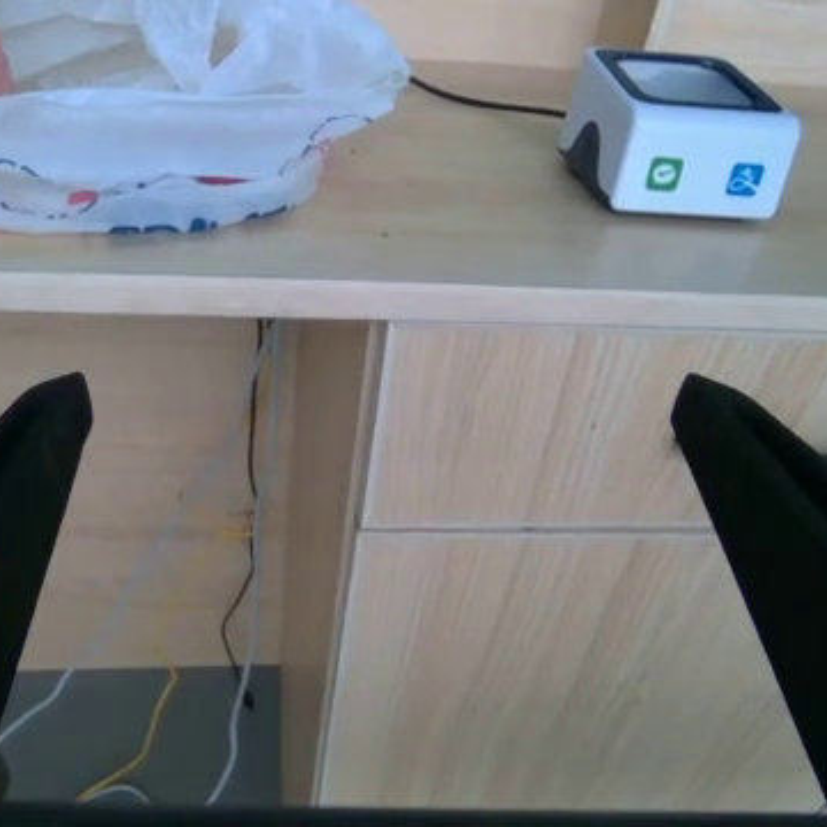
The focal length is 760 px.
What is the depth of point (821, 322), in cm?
34.6
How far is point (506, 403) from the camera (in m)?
0.37
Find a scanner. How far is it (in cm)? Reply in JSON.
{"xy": [681, 138], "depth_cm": 38.6}
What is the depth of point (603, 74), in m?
0.42
